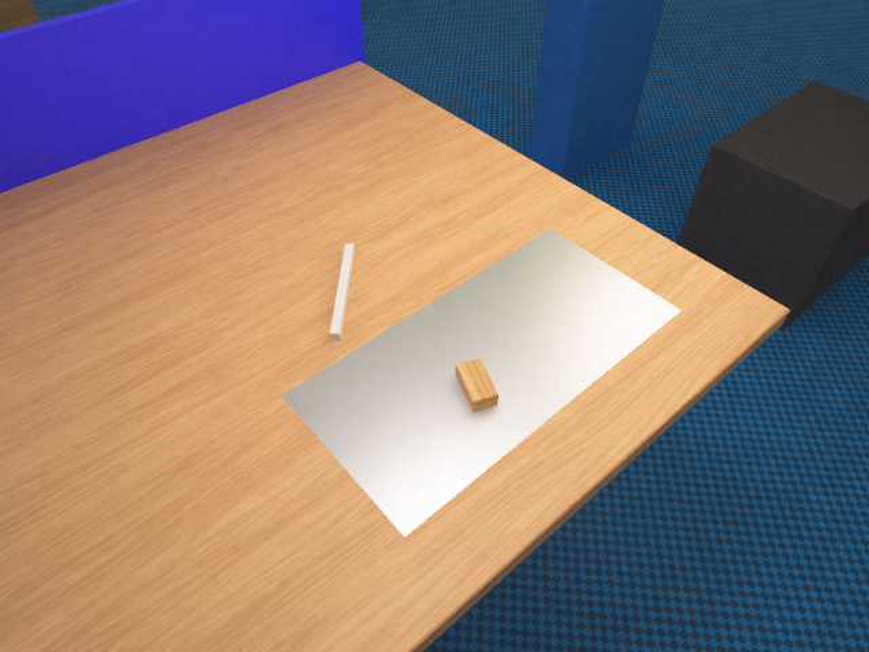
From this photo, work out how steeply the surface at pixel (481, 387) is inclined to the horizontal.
approx. 0 deg
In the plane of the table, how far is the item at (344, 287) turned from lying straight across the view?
approx. 89 deg
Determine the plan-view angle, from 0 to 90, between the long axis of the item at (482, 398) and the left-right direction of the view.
approx. 72 deg
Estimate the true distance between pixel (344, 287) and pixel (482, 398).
approx. 24.5 centimetres
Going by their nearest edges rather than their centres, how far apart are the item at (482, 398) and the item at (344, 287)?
approx. 14.7 centimetres
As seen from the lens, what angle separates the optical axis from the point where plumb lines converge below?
approx. 43 deg
